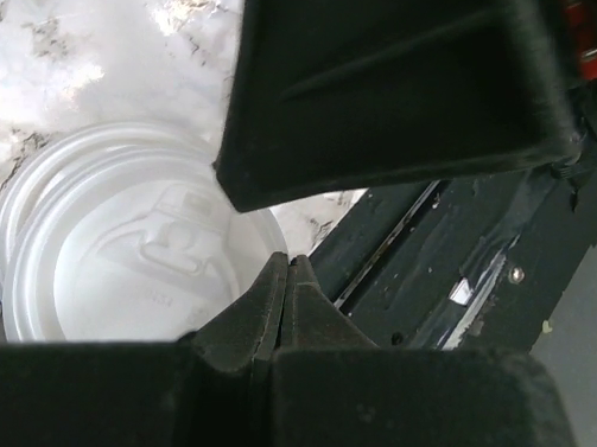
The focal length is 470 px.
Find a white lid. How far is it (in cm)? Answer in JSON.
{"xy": [135, 250], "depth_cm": 18.0}
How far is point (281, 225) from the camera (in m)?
0.221
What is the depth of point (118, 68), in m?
0.188
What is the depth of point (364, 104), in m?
0.089
